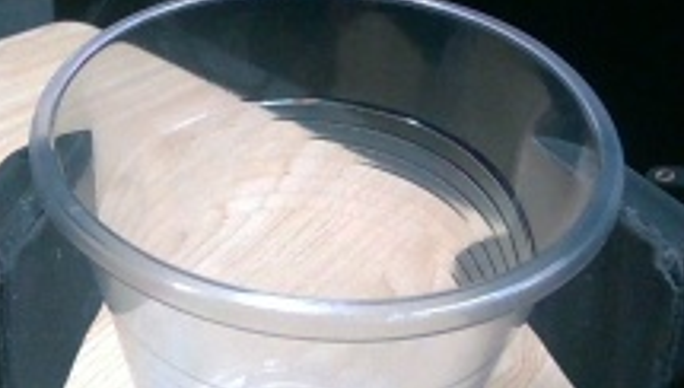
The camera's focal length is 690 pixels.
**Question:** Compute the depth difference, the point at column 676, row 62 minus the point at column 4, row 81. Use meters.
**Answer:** 0.417 m

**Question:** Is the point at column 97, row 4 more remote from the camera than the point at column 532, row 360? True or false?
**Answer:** true

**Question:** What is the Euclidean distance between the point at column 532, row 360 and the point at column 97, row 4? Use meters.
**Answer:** 1.339 m

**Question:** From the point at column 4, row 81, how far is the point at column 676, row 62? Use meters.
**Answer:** 0.750 m

